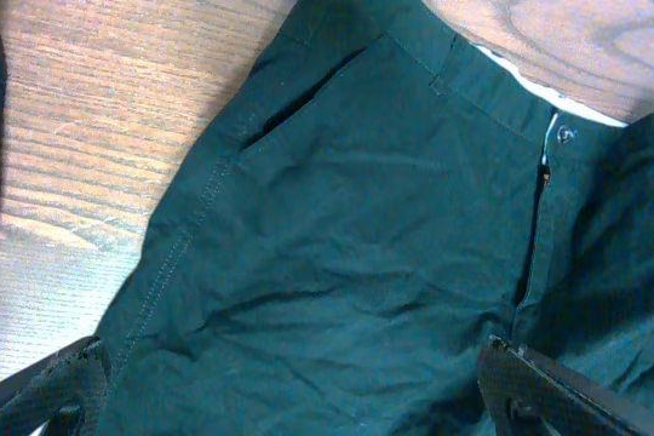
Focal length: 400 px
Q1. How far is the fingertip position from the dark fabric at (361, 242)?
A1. 9.1 in

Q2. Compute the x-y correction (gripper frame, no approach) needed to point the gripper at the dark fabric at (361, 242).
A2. right 2.1 in; down 3.4 in

